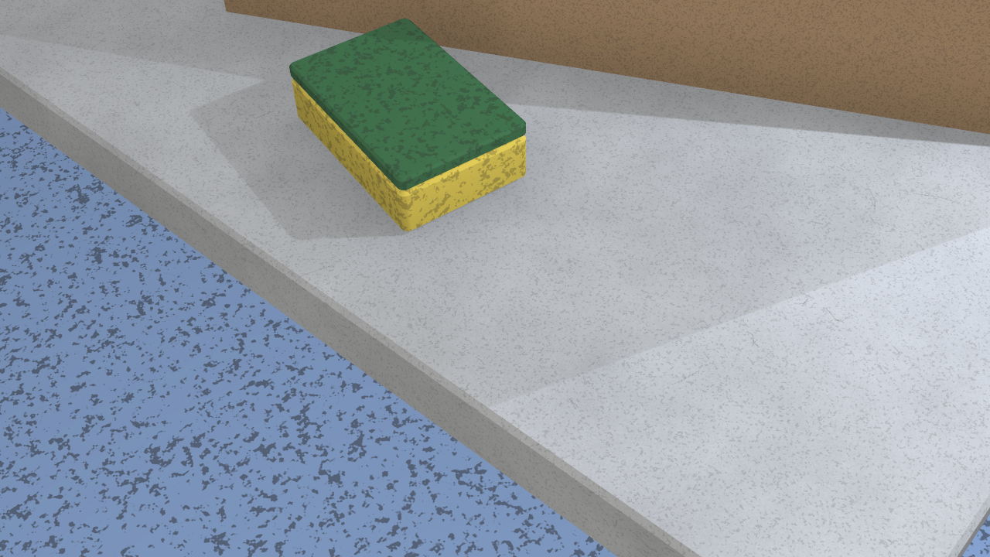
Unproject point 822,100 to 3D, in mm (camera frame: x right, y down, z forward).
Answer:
(134, -73, 466)

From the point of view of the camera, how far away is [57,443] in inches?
49.13

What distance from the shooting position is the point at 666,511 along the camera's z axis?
340mm

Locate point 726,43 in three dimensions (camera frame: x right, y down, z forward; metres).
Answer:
(0.094, -0.095, 0.460)

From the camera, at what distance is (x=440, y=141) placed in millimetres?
415

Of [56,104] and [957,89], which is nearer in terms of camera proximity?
[957,89]

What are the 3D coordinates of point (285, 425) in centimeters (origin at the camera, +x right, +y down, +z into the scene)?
(-23.1, 16.2, 126.0)

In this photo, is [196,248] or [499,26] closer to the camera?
[196,248]

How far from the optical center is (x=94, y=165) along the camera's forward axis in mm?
482

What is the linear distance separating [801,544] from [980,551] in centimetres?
92.3

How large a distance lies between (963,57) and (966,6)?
22 mm

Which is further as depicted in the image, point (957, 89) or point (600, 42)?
point (600, 42)

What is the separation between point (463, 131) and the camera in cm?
41.9

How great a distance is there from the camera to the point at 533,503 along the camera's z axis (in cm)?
118.7

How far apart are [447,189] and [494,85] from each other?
8.3cm

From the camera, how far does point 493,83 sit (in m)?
0.483

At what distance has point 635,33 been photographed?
1.539ft

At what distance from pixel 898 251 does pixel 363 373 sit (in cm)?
95.2

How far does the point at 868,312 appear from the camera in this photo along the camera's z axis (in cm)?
39.2

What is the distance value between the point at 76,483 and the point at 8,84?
0.811 metres

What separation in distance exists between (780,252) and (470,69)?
0.160 metres
